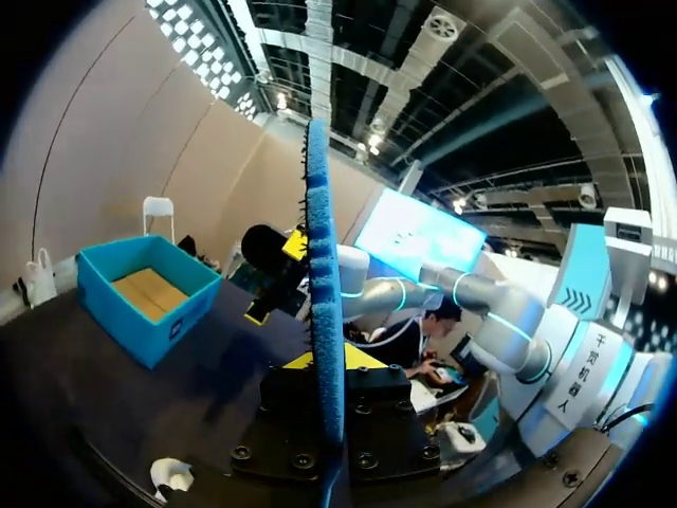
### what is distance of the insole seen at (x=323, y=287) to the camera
0.06 metres

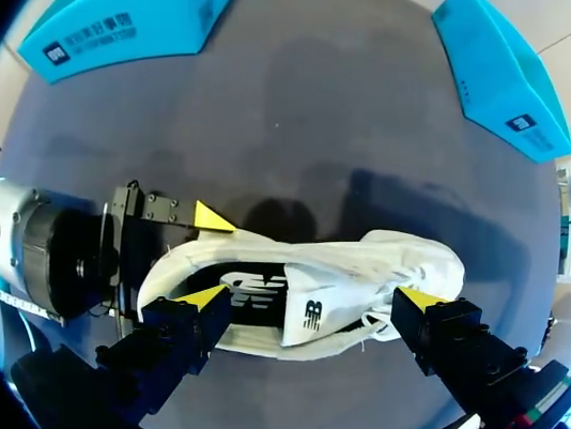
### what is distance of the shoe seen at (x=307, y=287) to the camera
0.12 metres

